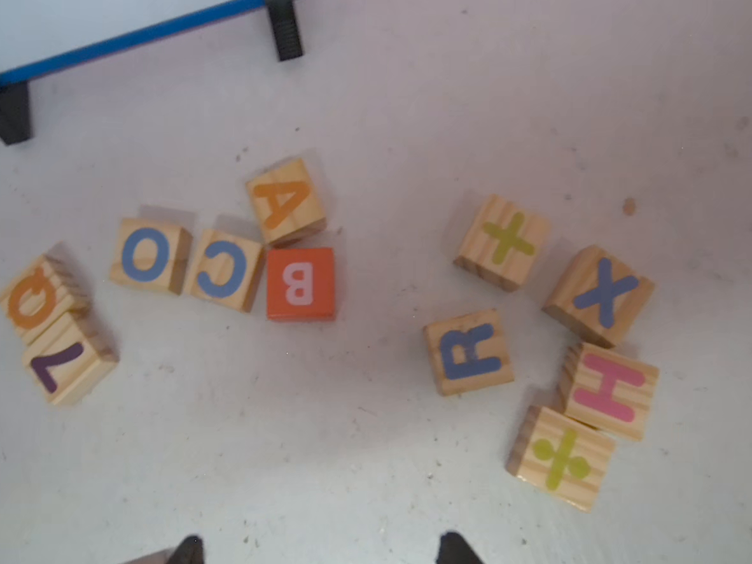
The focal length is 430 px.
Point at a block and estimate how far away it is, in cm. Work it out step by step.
Pixel: (560, 451)
Edge pixels: (545, 489), (577, 422)
Span in pixels = sqrt((577 - 545)^2 + (489 - 422)^2) = 74 px
Actual span: about 2.9 cm
Distance = focal length * actual span / span in pixels = 430 * 2.9 / 74 = 16.9 cm
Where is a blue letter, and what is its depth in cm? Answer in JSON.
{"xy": [463, 340], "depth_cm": 18.3}
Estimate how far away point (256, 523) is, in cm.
19.4
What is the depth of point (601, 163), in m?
0.20
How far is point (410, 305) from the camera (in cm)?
20.2
